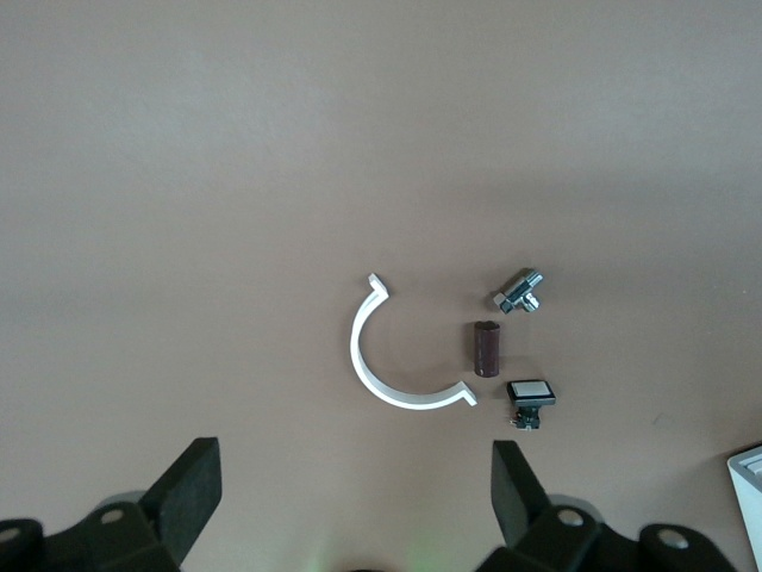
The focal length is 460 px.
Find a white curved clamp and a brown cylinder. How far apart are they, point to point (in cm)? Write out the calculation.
White curved clamp: pixel (448, 396), depth ~ 56.2 cm
Brown cylinder: pixel (485, 330), depth ~ 52.8 cm
Gap in the image plane ~ 9.1 cm
Depth gap = 56.2 - 52.8 = 3.4 cm
Distance = sqrt(gap in the image plane**2 + depth gap**2) = sqrt(9.1**2 + 3.4**2) = 9.7 cm
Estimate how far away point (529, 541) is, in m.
0.098
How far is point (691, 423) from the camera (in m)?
0.590
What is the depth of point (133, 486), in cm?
61.9
